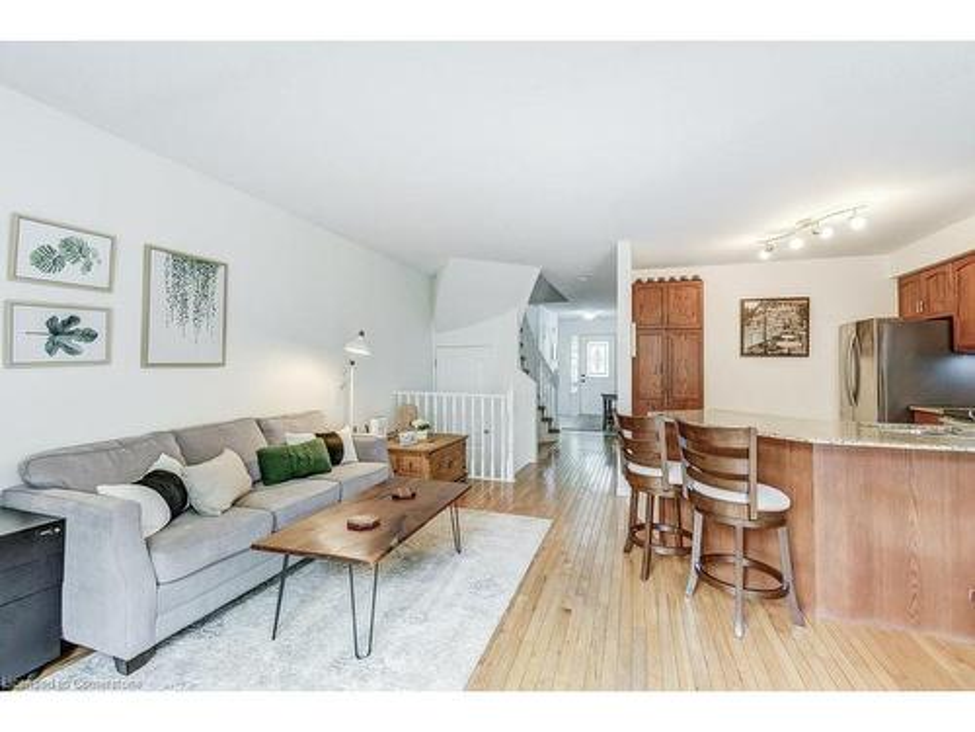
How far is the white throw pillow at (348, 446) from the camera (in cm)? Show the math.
Edges: (344, 426), (350, 462)
Physical size ≈ 30.1 cm
Size in pixels = √((350 - 344)² + (462 - 426)²) = 36 px
Focal length ≈ 450 px
Depth = focal length · physical size / size in pixels = 450 · 30.1 / 36 = 376.2 cm
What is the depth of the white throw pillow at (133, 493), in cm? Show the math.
Edges: (103, 484), (155, 534)
Physical size ≈ 34.0 cm
Size in pixels = √((155 - 103)² + (534 - 484)²) = 72 px
Depth = focal length · physical size / size in pixels = 450 · 34.0 / 72 = 212.5 cm
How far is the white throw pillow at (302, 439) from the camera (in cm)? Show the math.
Edges: (285, 438), (316, 438)
Physical size ≈ 23.0 cm
Size in pixels = 316 - 285 = 31 px
Depth = focal length · physical size / size in pixels = 450 · 23.0 / 31 = 333.9 cm
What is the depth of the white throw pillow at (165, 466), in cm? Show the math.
Edges: (148, 467), (183, 472)
Physical size ≈ 19.4 cm
Size in pixels = √((183 - 148)² + (472 - 467)²) = 35 px
Depth = focal length · physical size / size in pixels = 450 · 19.4 / 35 = 249.4 cm
